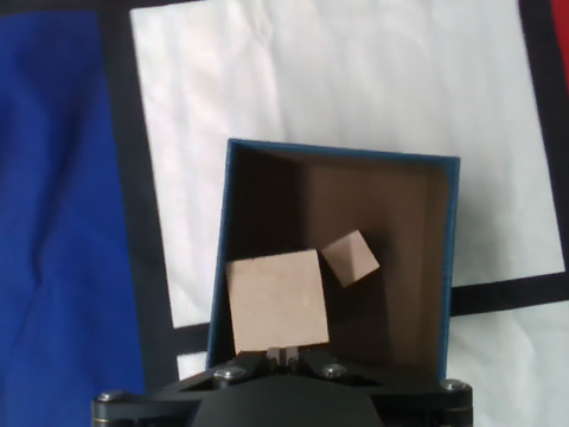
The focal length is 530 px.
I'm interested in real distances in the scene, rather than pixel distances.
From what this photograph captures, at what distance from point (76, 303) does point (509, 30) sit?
1.266 feet

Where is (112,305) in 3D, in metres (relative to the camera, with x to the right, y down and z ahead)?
(-0.128, 0.068, 0.401)

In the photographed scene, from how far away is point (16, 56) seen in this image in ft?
1.307

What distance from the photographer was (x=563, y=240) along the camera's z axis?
39.9 centimetres

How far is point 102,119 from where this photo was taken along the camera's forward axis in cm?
40.8

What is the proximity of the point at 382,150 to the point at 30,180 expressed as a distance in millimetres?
263

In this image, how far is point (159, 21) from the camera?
0.413m

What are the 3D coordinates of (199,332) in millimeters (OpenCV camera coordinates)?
(-63, 88, 399)

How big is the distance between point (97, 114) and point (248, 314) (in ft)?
0.641

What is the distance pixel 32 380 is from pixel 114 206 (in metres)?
0.139

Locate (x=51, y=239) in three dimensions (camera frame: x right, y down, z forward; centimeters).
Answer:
(-17.3, 1.9, 40.2)

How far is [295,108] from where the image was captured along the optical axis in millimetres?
408

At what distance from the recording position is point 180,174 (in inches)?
15.99

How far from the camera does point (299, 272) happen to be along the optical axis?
339mm

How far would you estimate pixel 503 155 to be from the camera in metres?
0.404

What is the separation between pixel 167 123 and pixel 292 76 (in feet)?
0.334

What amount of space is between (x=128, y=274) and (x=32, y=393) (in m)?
0.109

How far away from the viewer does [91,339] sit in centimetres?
39.9
